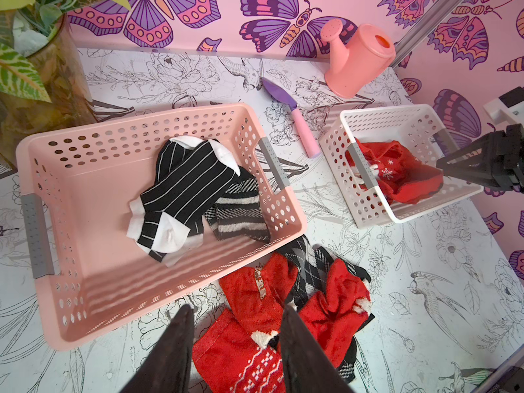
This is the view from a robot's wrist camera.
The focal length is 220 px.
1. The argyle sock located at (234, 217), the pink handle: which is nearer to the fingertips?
the argyle sock
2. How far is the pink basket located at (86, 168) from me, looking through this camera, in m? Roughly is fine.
around 0.31 m
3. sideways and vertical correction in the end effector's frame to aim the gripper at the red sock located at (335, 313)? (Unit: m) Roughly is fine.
0.14 m to the right, 0.19 m down
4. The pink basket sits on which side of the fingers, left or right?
left
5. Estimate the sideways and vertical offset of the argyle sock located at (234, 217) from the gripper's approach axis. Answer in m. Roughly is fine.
0.01 m to the left, 0.10 m down
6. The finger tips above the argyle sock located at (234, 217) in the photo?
no
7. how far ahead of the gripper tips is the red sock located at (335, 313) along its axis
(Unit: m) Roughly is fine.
around 0.14 m
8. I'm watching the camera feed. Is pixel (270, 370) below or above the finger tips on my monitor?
below
